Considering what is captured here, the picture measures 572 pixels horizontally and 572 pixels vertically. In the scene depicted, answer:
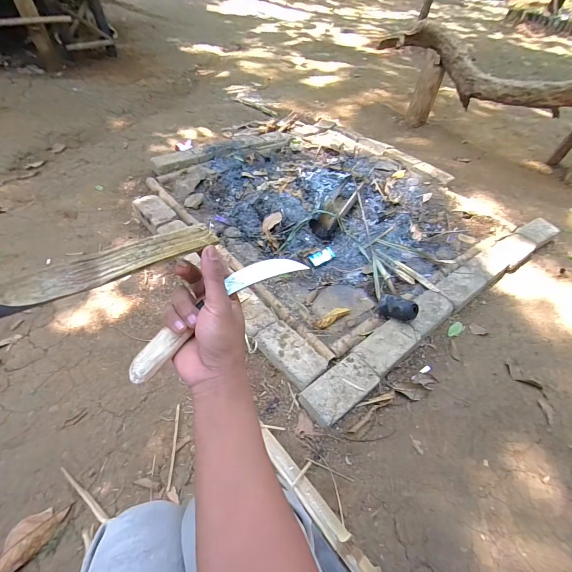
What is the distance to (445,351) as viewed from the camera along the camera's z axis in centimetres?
106.6

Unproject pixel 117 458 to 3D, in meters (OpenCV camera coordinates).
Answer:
(-0.403, 0.412, 0.791)

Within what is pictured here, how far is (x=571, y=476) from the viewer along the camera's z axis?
2.754 ft

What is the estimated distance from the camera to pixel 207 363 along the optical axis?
0.32m

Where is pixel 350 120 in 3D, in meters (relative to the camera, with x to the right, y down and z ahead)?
(0.515, -1.319, 2.635)

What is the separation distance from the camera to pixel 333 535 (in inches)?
27.13

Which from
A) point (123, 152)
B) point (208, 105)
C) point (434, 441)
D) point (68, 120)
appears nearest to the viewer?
point (434, 441)

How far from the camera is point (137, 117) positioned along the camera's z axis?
2.35m

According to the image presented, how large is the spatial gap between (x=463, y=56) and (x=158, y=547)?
290.7 cm

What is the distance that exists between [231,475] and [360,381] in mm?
665

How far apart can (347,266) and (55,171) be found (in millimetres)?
1599

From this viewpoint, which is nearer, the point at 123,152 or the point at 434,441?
the point at 434,441

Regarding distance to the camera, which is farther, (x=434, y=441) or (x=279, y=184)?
(x=279, y=184)

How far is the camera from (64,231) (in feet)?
4.51

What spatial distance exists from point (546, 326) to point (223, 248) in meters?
1.22

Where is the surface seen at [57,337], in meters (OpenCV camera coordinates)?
(-0.708, 0.160, 1.026)

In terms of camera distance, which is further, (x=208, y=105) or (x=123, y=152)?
(x=208, y=105)

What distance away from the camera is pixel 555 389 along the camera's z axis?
1.01m

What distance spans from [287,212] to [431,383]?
34.37 inches

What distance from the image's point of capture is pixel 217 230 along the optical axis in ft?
4.49

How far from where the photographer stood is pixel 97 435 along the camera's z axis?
0.83 meters

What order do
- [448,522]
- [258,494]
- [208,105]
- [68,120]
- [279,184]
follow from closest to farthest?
[258,494] < [448,522] < [279,184] < [68,120] < [208,105]

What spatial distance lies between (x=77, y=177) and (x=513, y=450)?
209.7cm
